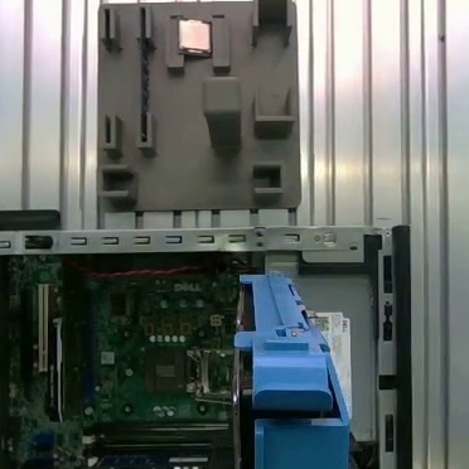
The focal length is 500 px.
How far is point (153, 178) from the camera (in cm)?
51.4
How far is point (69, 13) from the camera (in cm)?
52.7
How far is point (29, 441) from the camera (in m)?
0.493
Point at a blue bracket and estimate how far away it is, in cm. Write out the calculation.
Pixel: (298, 402)
Edge pixels: (254, 409), (343, 400)
Size in pixels = √((343 - 254)² + (409 - 400)²) = 89 px
True size ≈ 2.1 cm
Distance = focal length · true size / size in pixels = 500 · 2.1 / 89 = 11.8 cm
